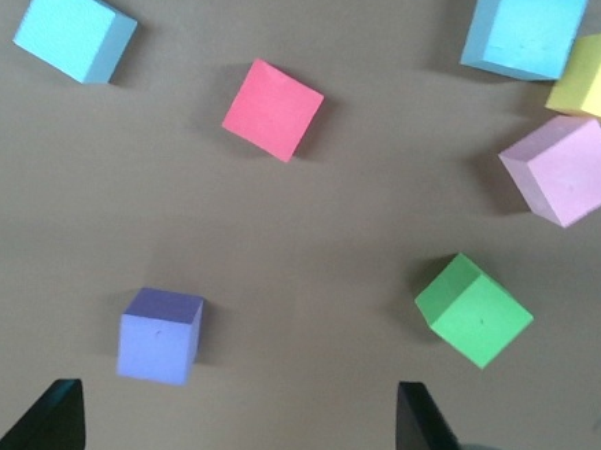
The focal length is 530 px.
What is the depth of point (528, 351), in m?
0.507
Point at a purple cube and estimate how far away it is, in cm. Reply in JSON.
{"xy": [161, 320], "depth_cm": 45.3}
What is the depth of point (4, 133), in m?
0.480
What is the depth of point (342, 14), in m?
0.445
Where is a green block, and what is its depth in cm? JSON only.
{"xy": [465, 306], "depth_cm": 43.5}
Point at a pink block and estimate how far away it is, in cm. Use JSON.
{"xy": [273, 109], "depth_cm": 40.5}
